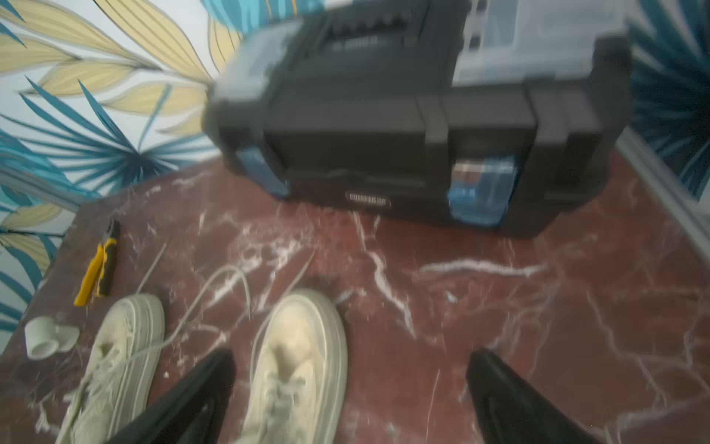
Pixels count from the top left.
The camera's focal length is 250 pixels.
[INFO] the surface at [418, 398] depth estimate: 10 inches
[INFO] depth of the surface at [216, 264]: 17 inches
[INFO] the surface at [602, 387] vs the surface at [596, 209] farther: The surface at [596, 209]
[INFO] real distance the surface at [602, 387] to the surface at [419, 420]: 6 inches
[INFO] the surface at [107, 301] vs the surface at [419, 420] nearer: The surface at [419, 420]
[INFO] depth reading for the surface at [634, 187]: 11 inches
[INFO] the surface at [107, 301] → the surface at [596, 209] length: 31 inches
